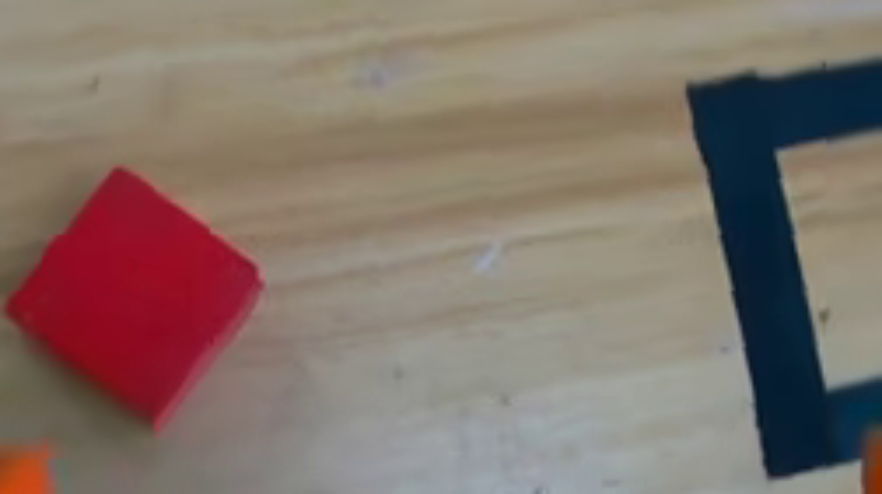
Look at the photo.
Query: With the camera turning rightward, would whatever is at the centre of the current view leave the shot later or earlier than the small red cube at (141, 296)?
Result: Later
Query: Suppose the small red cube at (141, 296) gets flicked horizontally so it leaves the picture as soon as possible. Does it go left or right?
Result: Left
